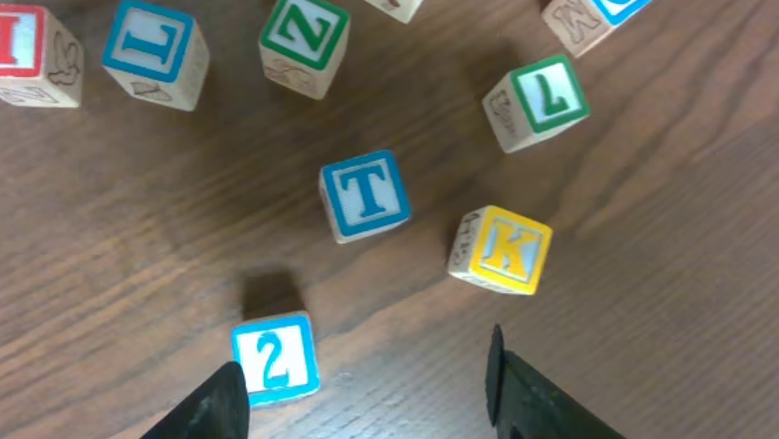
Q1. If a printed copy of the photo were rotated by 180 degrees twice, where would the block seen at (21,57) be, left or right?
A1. left

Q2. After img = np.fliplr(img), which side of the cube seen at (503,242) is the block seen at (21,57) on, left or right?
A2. right

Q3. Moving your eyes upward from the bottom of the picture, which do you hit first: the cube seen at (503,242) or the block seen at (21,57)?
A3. the cube

